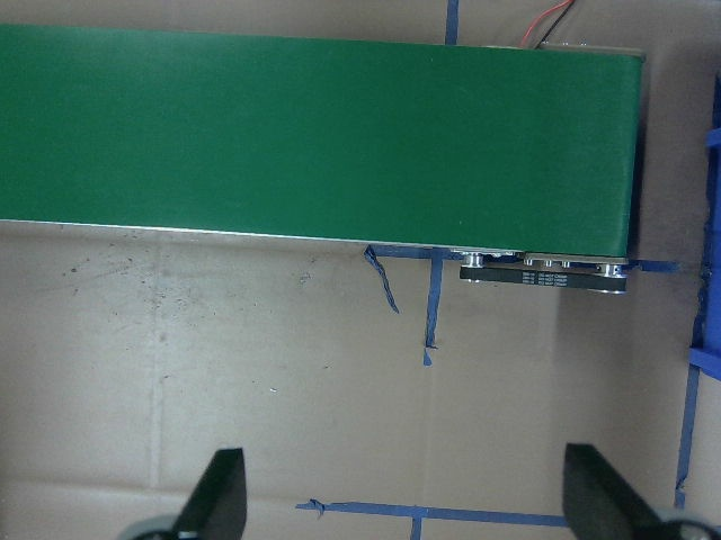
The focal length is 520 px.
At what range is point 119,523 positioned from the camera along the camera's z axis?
491mm

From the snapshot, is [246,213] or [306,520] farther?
[306,520]

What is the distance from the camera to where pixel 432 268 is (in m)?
0.471

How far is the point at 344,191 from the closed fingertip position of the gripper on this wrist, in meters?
0.266

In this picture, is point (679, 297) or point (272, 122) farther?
point (679, 297)

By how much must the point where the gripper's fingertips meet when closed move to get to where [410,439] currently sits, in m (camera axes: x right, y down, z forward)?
(0.029, 0.100, 0.321)

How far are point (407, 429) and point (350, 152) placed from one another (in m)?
0.256

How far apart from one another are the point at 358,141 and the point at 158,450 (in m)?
0.340

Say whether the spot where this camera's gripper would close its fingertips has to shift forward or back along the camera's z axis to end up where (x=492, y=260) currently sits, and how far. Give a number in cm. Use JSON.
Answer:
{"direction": "forward", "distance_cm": 26.1}

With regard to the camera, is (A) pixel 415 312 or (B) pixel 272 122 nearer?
(B) pixel 272 122

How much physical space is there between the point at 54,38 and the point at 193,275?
214mm

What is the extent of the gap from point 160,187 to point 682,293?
1.491ft

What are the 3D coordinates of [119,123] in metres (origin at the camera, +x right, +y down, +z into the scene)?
(-0.189, -0.110, 0.397)

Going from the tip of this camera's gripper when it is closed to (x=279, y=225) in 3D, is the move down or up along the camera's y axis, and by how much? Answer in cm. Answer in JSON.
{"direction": "up", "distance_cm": 9.1}

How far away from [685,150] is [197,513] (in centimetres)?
49.6

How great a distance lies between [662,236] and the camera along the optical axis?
464mm

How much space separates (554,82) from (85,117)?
1.172ft

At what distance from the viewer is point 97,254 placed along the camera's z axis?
0.476m

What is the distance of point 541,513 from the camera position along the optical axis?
48.2cm

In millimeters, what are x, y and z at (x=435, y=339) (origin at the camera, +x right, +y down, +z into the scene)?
(62, 66, 475)

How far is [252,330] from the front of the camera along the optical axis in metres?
0.478

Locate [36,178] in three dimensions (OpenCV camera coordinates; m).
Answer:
(-0.255, -0.068, 0.399)

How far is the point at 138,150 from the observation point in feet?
1.305

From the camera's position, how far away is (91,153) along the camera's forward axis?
39.8cm

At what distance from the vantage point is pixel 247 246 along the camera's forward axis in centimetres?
47.3
